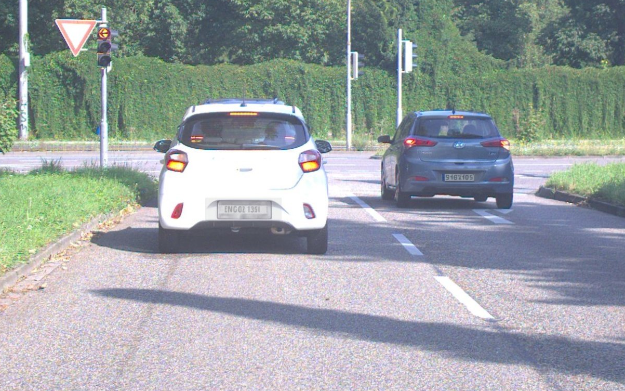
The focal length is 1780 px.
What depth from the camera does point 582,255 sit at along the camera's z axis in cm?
1804

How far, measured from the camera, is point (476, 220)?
23741 mm

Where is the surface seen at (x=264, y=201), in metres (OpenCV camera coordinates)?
(-0.47, 0.06, 17.10)

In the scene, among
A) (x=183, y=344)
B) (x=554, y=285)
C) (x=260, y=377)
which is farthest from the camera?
(x=554, y=285)

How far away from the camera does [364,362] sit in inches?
412

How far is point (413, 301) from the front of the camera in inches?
538

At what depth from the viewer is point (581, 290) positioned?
48.0 feet

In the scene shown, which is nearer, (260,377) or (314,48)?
(260,377)

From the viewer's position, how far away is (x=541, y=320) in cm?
1250

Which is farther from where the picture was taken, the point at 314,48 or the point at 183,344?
the point at 314,48

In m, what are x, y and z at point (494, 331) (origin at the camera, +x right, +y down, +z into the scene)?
(1.21, 0.90, 11.82)

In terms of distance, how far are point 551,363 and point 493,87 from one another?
60.5m

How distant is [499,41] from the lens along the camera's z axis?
3064 inches

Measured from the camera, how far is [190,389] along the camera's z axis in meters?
9.38

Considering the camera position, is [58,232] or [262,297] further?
[58,232]

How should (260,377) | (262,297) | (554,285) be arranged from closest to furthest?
(260,377)
(262,297)
(554,285)

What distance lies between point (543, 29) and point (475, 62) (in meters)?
9.14

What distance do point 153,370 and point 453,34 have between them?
61.1m

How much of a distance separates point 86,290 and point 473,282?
10.8 ft

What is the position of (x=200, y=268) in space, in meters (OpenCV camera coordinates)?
(-1.03, 0.66, 16.37)

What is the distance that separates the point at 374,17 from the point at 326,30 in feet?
8.20

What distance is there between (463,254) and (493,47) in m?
55.5

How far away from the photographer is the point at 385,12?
229 feet
